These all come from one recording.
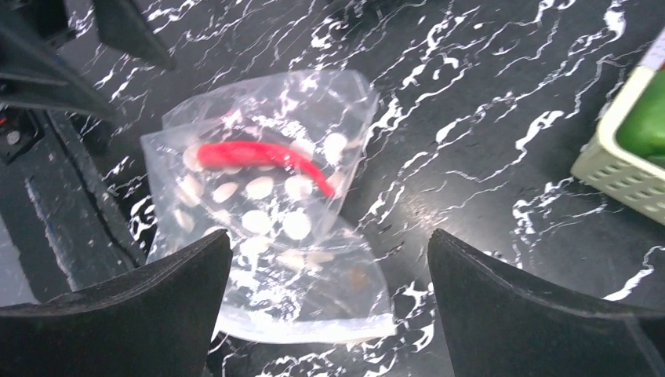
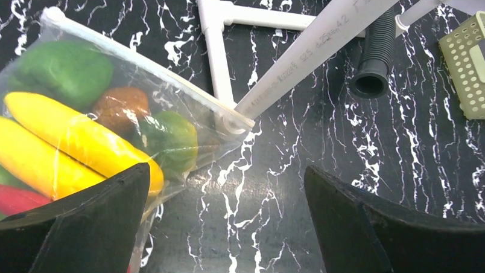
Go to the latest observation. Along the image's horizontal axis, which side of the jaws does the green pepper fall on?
Left.
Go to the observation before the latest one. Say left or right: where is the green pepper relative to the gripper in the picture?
Right.
